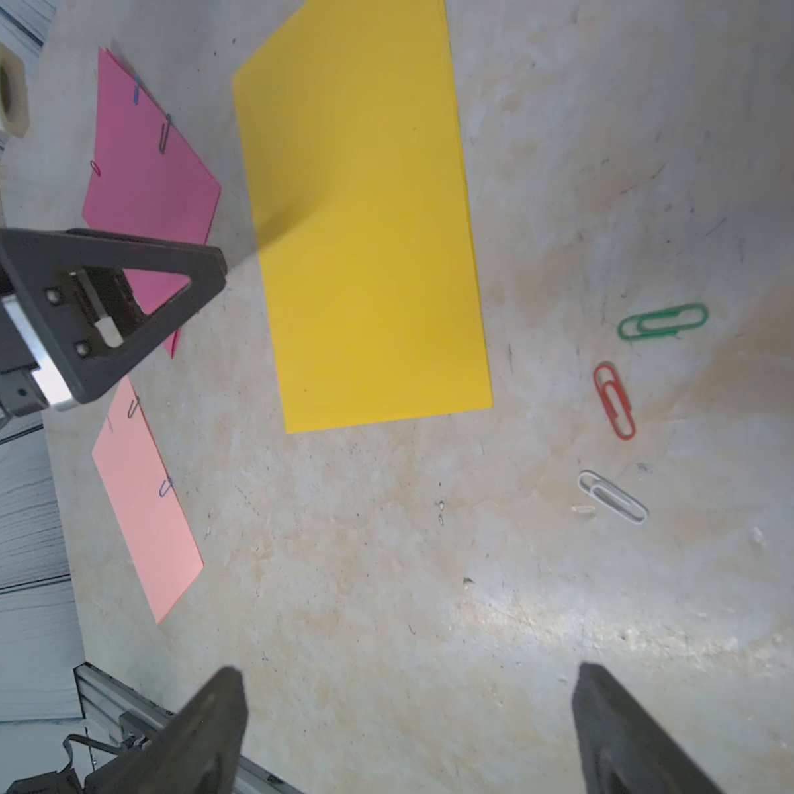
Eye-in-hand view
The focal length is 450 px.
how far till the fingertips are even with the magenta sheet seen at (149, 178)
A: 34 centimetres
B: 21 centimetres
A
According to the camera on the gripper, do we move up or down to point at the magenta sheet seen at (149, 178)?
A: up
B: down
A
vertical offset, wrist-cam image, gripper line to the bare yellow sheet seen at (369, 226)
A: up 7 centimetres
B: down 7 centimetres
A
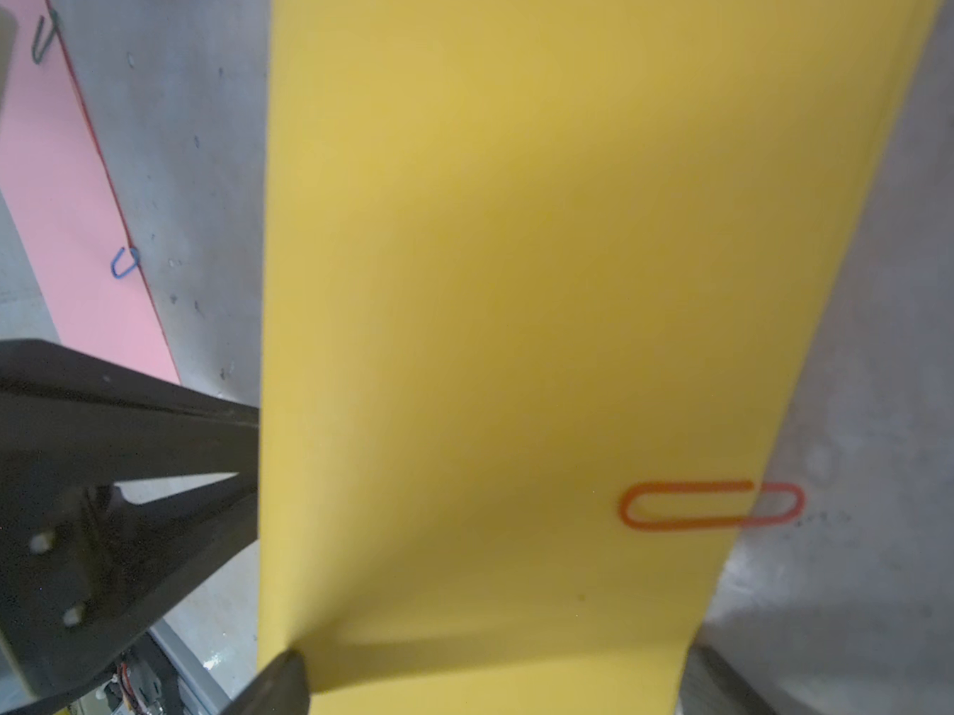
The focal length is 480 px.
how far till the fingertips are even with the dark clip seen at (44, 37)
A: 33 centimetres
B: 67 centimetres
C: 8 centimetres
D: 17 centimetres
D
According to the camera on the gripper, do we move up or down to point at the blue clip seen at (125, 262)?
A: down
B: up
B
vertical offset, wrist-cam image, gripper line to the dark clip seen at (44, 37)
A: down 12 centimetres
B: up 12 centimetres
B
